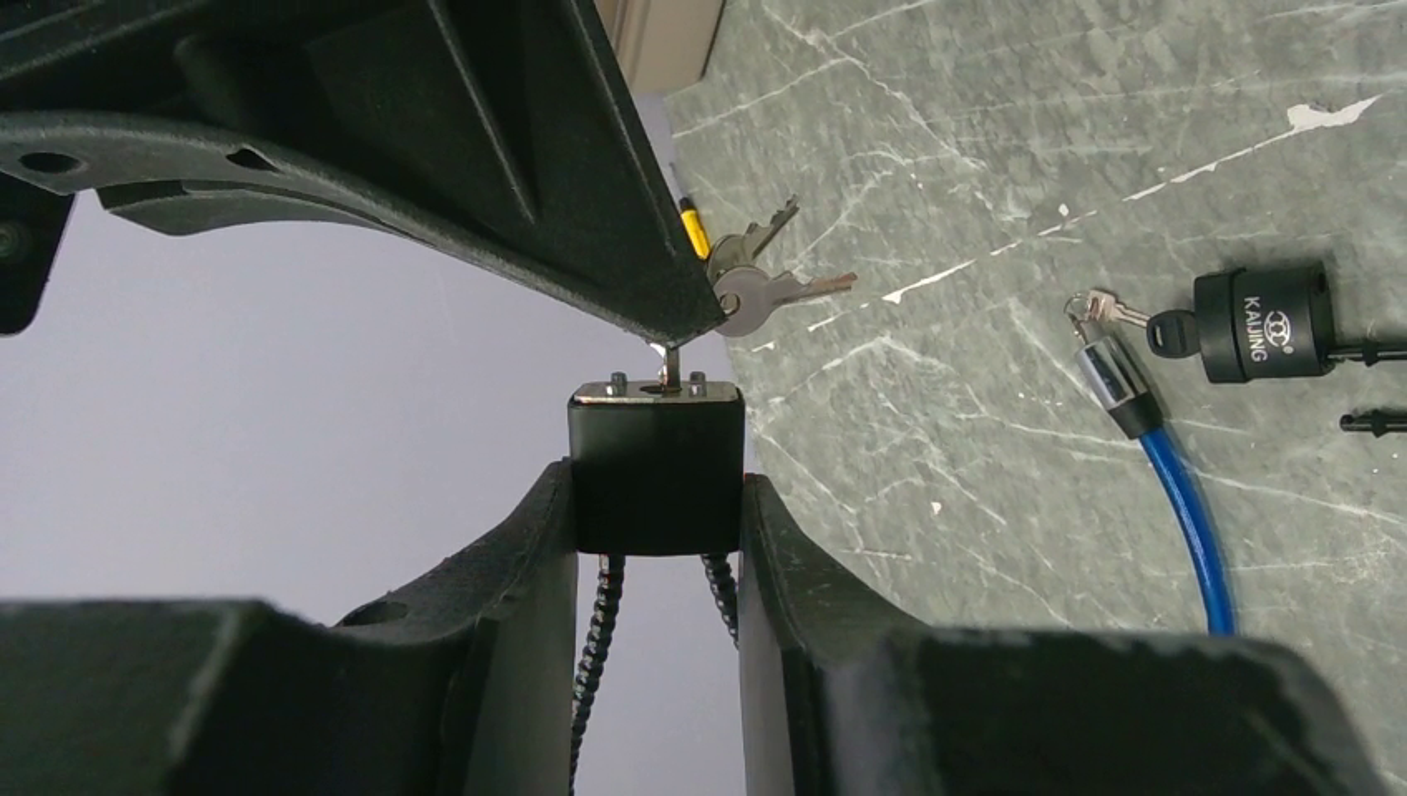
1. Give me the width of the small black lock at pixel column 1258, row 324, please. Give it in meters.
Just about 0.06 metres.
